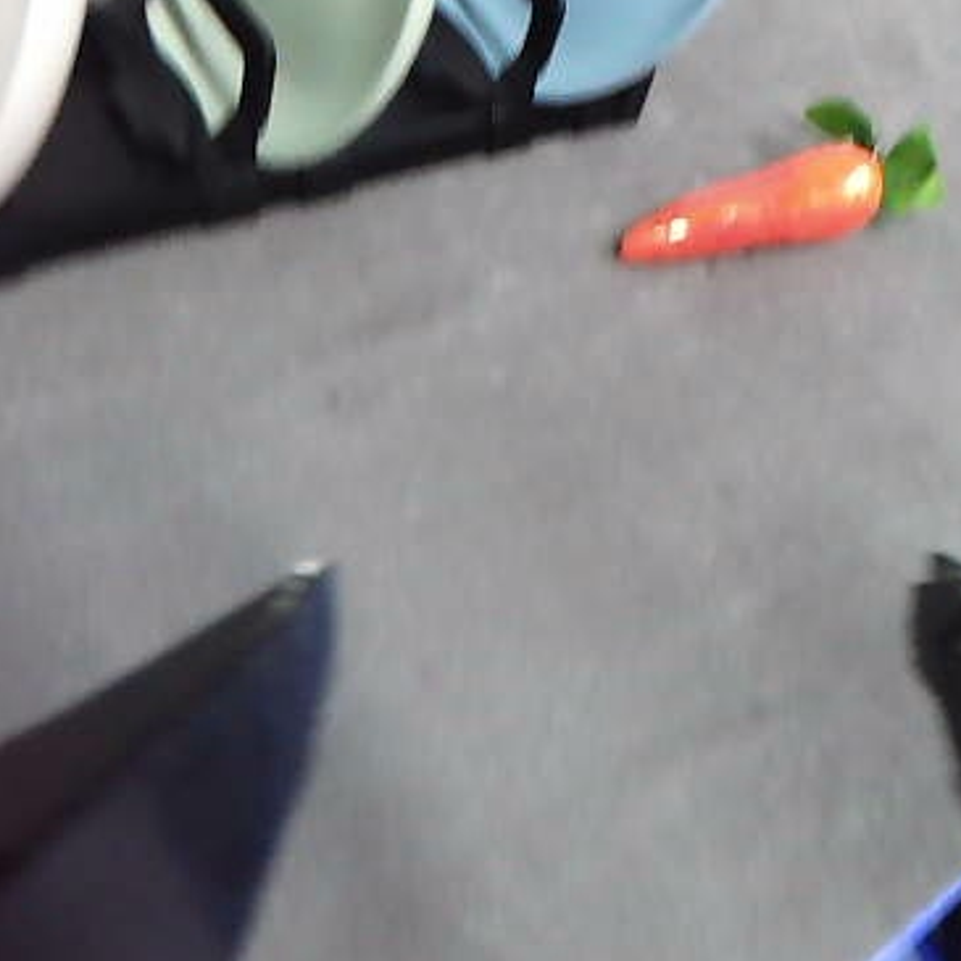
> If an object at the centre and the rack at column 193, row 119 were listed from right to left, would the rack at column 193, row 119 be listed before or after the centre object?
after
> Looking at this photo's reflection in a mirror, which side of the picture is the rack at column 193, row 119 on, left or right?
right
